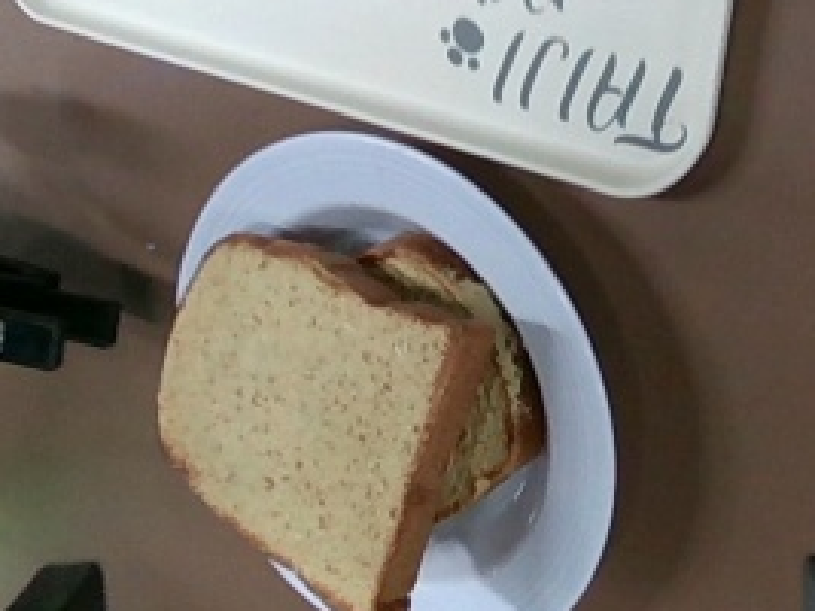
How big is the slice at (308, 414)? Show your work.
Actual span ~ 11.1 cm
Opposite edges: (263, 549), (358, 270)
Span in pixels = sqrt((358 - 263)**2 + (549 - 270)**2) = 295 px
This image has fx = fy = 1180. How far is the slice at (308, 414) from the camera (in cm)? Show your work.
Distance = focal length * actual span / span in pixels = 1180 * 11.1 / 295 = 44.4 cm
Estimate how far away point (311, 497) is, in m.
0.424
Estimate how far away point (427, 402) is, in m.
0.401
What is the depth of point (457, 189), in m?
0.424
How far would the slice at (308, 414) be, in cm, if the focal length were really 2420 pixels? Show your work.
Distance = focal length * actual span / span in pixels = 2420 * 11.1 / 295 = 91.1 cm
